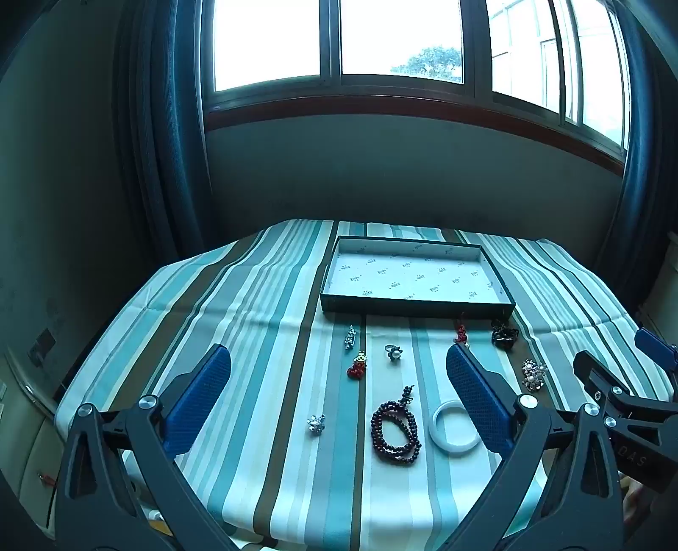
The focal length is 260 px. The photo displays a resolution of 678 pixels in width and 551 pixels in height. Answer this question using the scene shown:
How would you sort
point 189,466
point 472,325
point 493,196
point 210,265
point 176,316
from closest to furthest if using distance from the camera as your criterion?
point 189,466, point 472,325, point 176,316, point 210,265, point 493,196

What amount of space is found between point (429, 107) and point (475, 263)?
1.868 ft

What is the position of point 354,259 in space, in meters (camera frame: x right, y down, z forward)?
(0.033, -0.036, 0.556)

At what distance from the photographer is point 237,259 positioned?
609 mm

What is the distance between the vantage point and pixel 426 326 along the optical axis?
1.261 feet

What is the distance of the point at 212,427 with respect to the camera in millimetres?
247

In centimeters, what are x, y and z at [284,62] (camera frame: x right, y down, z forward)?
(-21.3, -82.6, 74.9)

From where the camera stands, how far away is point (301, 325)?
1.302 ft

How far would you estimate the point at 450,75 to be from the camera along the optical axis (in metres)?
0.738

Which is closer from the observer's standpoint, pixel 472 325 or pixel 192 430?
pixel 192 430

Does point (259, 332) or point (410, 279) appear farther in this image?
point (410, 279)

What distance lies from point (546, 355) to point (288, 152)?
95.2 centimetres

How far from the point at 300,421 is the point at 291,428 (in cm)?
1.4

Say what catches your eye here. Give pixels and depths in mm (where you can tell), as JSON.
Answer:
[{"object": "pearl ring", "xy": [393, 353]}, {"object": "white bangle", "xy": [454, 427]}, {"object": "silver clip", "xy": [350, 338], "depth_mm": 362}, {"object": "shallow dark tray", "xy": [418, 306], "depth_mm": 390}, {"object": "red charm", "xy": [357, 367], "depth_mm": 319}, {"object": "small silver brooch", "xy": [316, 424], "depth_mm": 252}]

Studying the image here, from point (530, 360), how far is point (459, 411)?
6.12 inches

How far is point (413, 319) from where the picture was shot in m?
0.400

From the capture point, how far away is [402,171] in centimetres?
86.1

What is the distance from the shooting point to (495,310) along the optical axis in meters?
0.375
